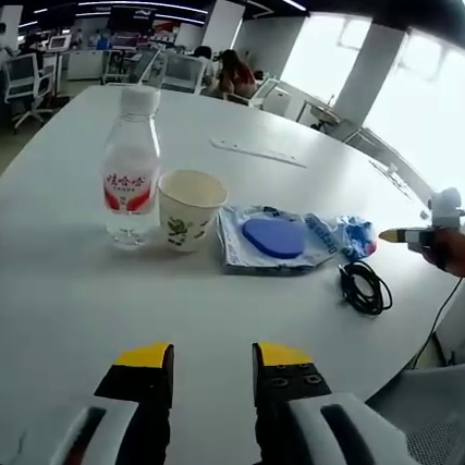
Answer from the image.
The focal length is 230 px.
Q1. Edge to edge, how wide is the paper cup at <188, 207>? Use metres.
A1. 0.061

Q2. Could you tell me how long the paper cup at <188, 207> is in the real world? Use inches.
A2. 3.7

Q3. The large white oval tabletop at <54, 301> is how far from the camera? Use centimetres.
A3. 18.6

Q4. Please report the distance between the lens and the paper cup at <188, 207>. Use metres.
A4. 0.217

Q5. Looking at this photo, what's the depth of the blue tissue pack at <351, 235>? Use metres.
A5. 0.393

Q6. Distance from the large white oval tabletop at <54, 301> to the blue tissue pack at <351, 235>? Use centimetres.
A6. 48.2

